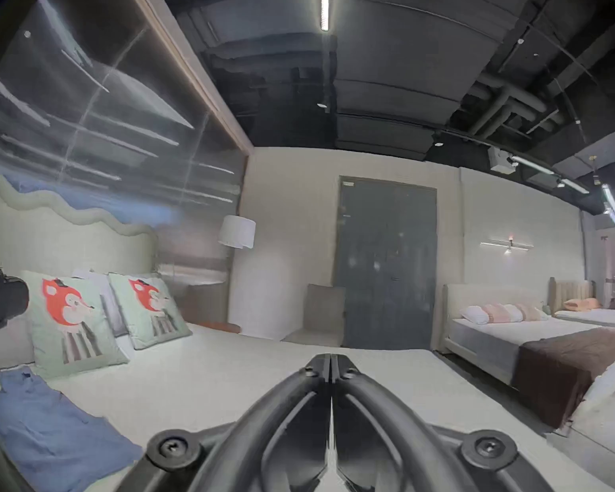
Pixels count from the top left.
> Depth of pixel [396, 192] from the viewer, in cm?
296.0 cm from the camera.
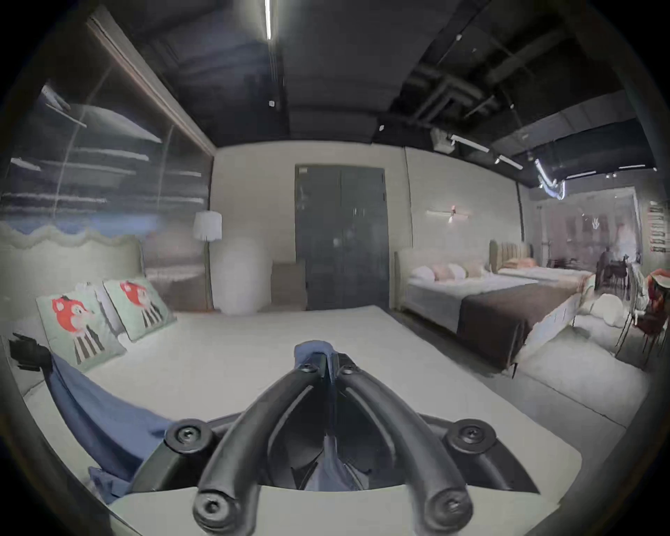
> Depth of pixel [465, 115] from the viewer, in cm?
250.9 cm from the camera.
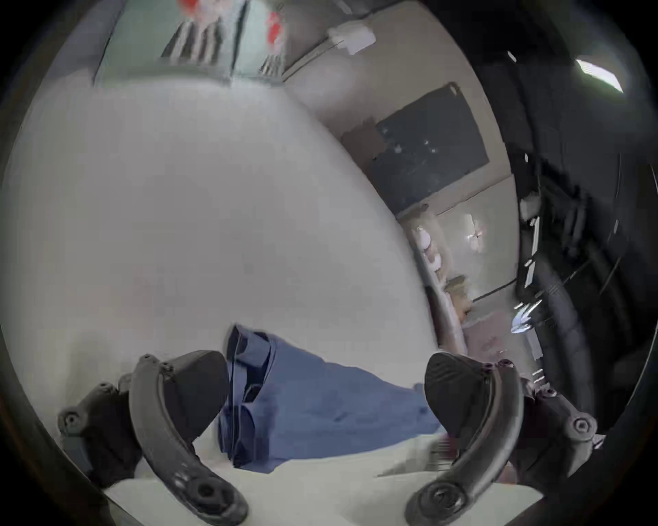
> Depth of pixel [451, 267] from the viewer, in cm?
393.5 cm from the camera.
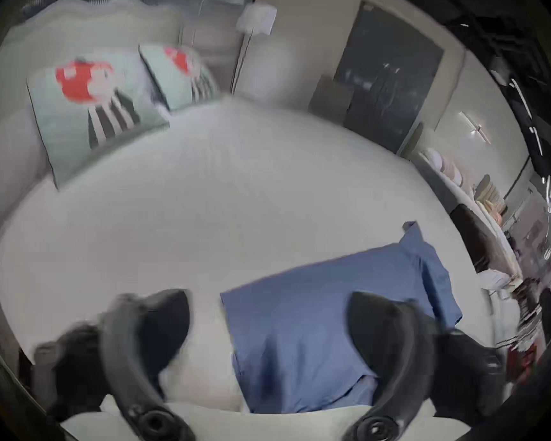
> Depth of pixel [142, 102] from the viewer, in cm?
36.6 cm from the camera.
